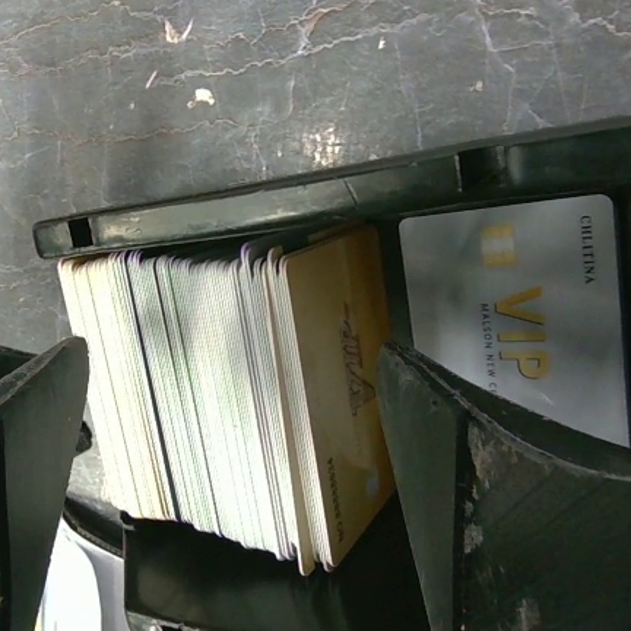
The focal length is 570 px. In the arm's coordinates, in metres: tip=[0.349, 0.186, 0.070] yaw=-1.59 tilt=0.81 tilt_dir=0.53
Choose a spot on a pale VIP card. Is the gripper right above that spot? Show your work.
Pale VIP card: pixel (517, 317)
Going straight down, the gripper lands at: (232, 347)
Gap right in the picture ~ 0.066 m
Gap up in the picture ~ 0.005 m
Picture right, in the arm's axes = (cos(yaw), sin(yaw)) = (cos(-1.59), sin(-1.59)) = (-0.019, -1.000)
Picture up, in the arm's axes = (-sin(yaw), cos(yaw)) = (1.000, -0.019)
Move = gap right * picture right + gap up * picture up = 0.066 * (-0.019, -1.000) + 0.005 * (1.000, -0.019) = (0.004, -0.066) m
New position = tip + move = (0.349, 0.186) + (0.004, -0.066) = (0.353, 0.120) m
Length of the move = sqrt(0.004**2 + (-0.066)**2) = 0.066 m
Lined up (within 0.02 m)? 0.066 >= 0.02, so no
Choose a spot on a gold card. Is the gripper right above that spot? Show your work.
Gold card: pixel (342, 368)
Going straight down, the gripper lands at: (232, 347)
Gap right in the picture ~ 0.024 m
Gap up in the picture ~ -0.008 m
Picture right, in the arm's axes = (cos(yaw), sin(yaw)) = (cos(-1.59), sin(-1.59)) = (-0.019, -1.000)
Picture up, in the arm's axes = (-sin(yaw), cos(yaw)) = (1.000, -0.019)
Move = gap right * picture right + gap up * picture up = 0.024 * (-0.019, -1.000) + (-0.008) * (1.000, -0.019) = (-0.008, -0.024) m
New position = tip + move = (0.349, 0.186) + (-0.008, -0.024) = (0.341, 0.162) m
Length of the move = sqrt((-0.008)**2 + (-0.024)**2) = 0.025 m
Lined up (within 0.02 m)? 0.025 >= 0.02, so no
